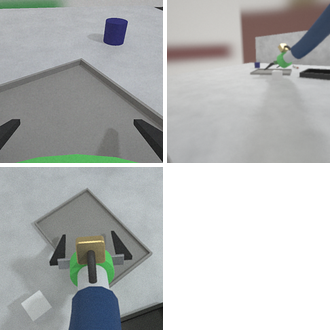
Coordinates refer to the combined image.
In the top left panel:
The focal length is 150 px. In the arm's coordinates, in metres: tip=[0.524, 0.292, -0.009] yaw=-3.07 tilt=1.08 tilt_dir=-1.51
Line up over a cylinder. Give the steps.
Cylinder: at (115, 31)
Spot straight below the gripper: (76, 135)
Error right in the image ≈ 0.076 m
Error up in the image ≈ 0.217 m
Image right, in the arm's axes = (cos(yaw), sin(yaw)) = (cos(-3.07), sin(-3.07)) = (-0.997, -0.072)
Image up, in the arm's axes = (-sin(yaw), cos(yaw)) = (0.072, -0.997)
Move = error right · image right + error up · image up = 0.076 · (-0.997, -0.072) + 0.217 · (0.072, -0.997) = (-0.060, -0.222) m
New position = tip + move = (0.524, 0.292) + (-0.060, -0.222) = (0.464, 0.070) m
Length of the move = √((-0.060)² + (-0.222)²) = 0.230 m
Lined up already (within 0.02 m)? 0.230 ≥ 0.02, so no
